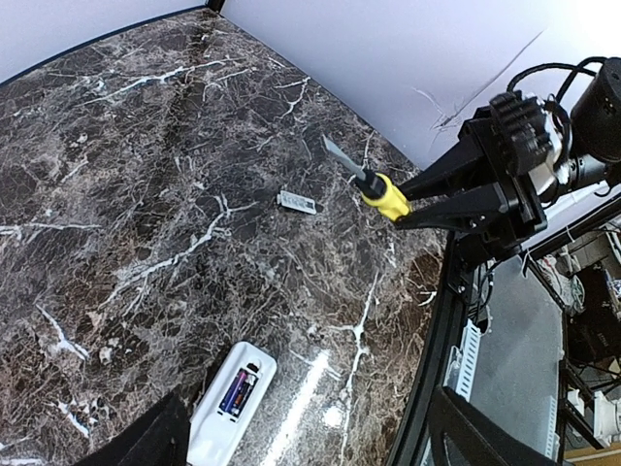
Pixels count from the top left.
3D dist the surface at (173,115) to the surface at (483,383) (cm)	64.3
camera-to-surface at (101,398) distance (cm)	23.4
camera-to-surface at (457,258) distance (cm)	57.1
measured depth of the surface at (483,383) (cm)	46.6
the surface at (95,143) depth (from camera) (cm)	34.3
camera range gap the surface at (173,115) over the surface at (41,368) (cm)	20.5
